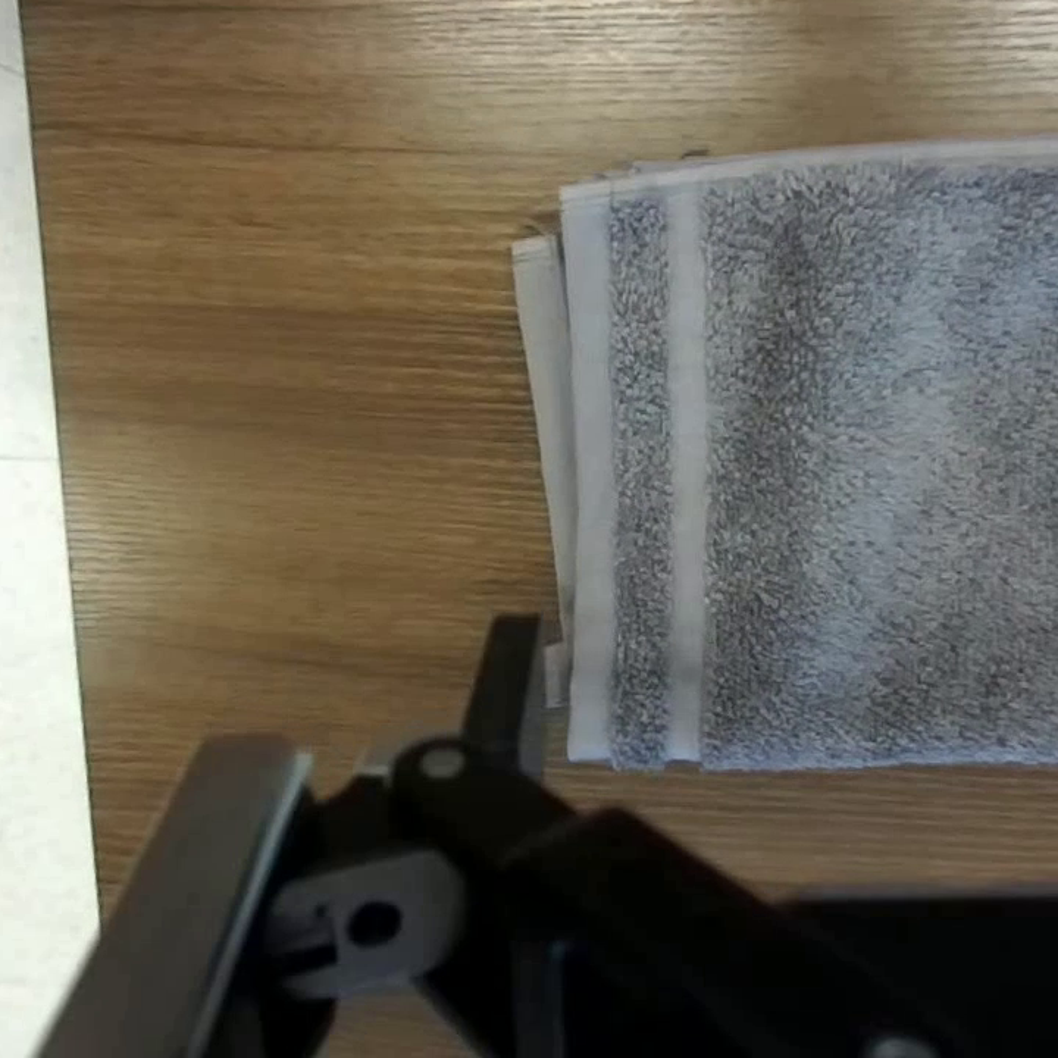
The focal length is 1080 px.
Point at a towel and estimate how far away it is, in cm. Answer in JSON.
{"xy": [883, 321], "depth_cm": 26.5}
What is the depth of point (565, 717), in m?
0.287
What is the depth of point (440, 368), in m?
0.317
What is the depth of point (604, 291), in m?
0.263
